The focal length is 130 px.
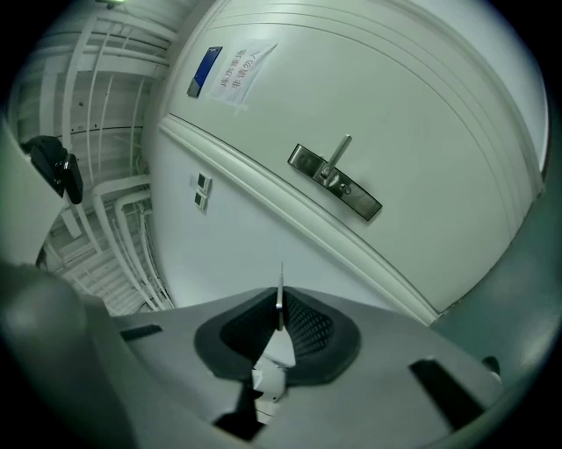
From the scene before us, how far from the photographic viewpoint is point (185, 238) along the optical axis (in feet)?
2.853

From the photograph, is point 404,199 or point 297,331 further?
point 404,199

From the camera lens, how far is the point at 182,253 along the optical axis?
39.55 inches

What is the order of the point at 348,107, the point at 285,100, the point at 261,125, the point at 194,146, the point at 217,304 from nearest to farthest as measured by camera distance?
1. the point at 217,304
2. the point at 348,107
3. the point at 285,100
4. the point at 261,125
5. the point at 194,146

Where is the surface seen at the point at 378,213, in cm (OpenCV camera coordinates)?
(30.3, -2.9, 36.1)

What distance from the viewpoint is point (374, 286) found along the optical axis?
0.425m

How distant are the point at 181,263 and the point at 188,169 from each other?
1000 millimetres

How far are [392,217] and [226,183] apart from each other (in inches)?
25.07

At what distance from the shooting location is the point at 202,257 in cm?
85.7

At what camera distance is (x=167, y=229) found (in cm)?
98.2

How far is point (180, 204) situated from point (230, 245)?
0.471 m

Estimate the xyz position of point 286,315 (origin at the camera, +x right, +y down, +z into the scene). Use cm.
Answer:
(0.4, 7.5, 9.4)

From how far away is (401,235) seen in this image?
0.350m

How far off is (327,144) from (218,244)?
2.346 ft

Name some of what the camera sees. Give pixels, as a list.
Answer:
- thin metal key [281, 284]

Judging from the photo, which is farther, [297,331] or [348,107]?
[348,107]

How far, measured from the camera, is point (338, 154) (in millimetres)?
297

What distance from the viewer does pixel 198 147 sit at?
50.3 cm
